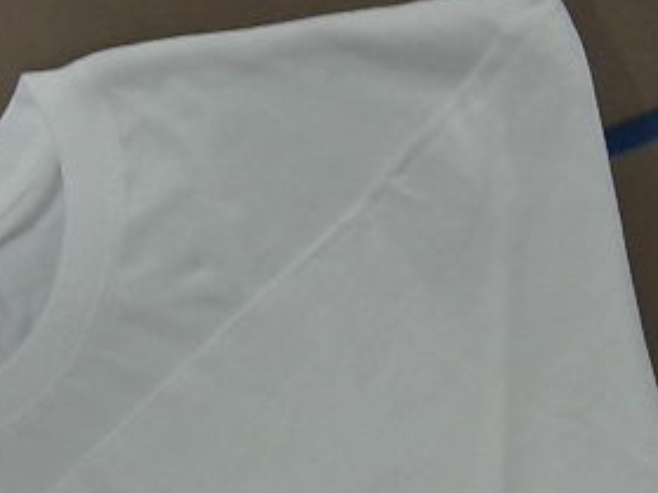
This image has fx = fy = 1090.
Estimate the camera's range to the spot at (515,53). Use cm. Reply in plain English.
Estimated at 37.1 cm.
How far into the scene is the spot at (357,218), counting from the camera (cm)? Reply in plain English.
Around 39.5 cm.
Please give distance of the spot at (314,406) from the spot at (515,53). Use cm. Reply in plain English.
roughly 14.6 cm
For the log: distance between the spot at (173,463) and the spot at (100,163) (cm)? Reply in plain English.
My estimate is 11.9 cm.
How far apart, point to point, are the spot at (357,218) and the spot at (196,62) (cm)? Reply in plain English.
It comes to 8.7 cm.
